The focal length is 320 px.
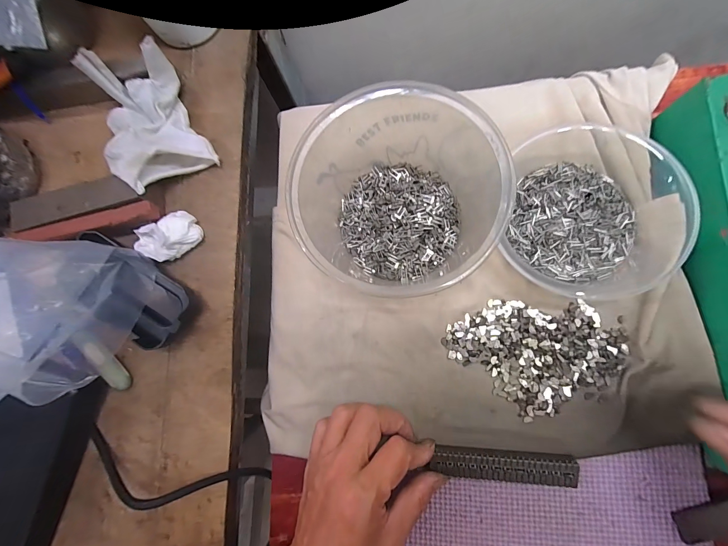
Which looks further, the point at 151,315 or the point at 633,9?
the point at 633,9

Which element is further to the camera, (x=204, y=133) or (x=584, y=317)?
(x=204, y=133)

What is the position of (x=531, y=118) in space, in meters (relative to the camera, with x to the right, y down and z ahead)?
(0.143, -0.132, 0.269)

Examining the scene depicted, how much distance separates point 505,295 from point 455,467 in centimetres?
13.0

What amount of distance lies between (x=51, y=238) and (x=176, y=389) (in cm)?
14.2

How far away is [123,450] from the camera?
24.2cm

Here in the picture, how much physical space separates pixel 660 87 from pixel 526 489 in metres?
0.329

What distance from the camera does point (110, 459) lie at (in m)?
0.235

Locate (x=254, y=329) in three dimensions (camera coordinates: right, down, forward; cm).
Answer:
(-11.0, 5.6, 31.6)

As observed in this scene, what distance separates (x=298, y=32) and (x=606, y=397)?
48.2 cm

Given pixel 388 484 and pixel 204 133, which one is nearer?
pixel 388 484

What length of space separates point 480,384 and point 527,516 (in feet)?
0.308

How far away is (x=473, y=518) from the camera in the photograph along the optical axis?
0.750 feet

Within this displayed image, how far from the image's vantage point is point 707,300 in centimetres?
20.9

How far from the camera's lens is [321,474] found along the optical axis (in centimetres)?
20.5

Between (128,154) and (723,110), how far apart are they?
410 mm

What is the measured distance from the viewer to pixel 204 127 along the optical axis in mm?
269

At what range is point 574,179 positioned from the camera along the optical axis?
23.7 cm

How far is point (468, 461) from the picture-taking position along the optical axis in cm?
22.4

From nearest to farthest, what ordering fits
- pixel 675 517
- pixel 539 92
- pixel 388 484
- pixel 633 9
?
1. pixel 388 484
2. pixel 675 517
3. pixel 539 92
4. pixel 633 9

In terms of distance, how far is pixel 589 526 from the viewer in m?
0.218

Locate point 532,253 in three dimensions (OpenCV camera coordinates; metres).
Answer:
(0.126, -0.014, 0.235)

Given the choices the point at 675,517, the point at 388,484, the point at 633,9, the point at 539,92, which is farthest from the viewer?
the point at 633,9
